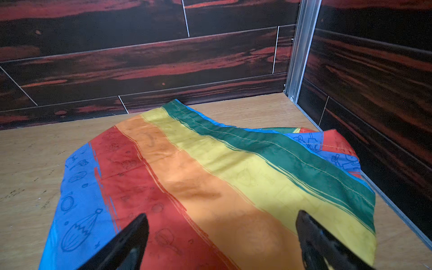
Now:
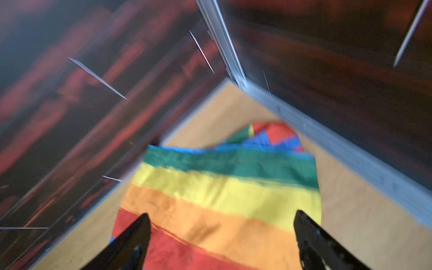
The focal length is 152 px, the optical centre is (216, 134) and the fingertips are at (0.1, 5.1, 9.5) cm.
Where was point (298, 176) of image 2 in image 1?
[348, 201]
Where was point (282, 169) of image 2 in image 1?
[328, 181]
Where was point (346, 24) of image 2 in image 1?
out of view
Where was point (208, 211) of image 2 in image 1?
[210, 175]
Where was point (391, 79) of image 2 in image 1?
out of view
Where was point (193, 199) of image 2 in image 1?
[197, 157]
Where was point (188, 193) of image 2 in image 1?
[194, 150]
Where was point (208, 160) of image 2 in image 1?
[232, 134]
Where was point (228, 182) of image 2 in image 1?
[250, 158]
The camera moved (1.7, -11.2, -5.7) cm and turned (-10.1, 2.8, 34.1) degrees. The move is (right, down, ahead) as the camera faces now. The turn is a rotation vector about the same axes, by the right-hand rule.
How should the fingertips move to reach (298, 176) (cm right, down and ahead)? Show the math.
Match in image 1: (348, 201)
Lens distortion: small
Without the rotation = (348, 201) rotated by (10.1, -2.8, -34.1) degrees = (340, 94)
Parallax in y = 94 - 176 = -82 px
Pixels from centre = 94 - 134 = -40 px
Depth = (focal length * move down - pixels from centre * move ahead) / parallax = (152 * (-11.2) - (-40) * (-5.7)) / (-82) = (-1702.4 - 228) / (-82) = -1930.4 / (-82) = 23.5 cm
Right of the camera ≈ 12.7 cm
Down from the camera ≈ 6.2 cm
From the fingertips = (right, down, depth) - fingertips = (12.7, 6.2, 23.5) - (0.1, 5.1, 9.5) = (12.6, 1.1, 14.0) cm
Would the fingertips close on that exact spot? no
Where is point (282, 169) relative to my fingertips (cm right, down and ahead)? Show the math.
Match in image 1: (328, 181)
Lens distortion: small
Without the rotation = (328, 181) rotated by (10.1, -2.8, -34.1) degrees = (316, 88)
Parallax in y = 88 - 169 = -81 px
Pixels from centre = 88 - 134 = -46 px
Depth = (focal length * move down - pixels from centre * move ahead) / parallax = (152 * (-11.2) - (-46) * (-5.7)) / (-81) = (-1702.4 - 262.2) / (-81) = -1964.6 / (-81) = 24.3 cm
Right of the camera ≈ 10.5 cm
Down from the camera ≈ 5.3 cm
From the fingertips = (right, down, depth) - fingertips = (10.5, 5.3, 24.3) - (0.1, 5.1, 9.5) = (10.4, 0.2, 14.8) cm
Would the fingertips close on that exact spot? no
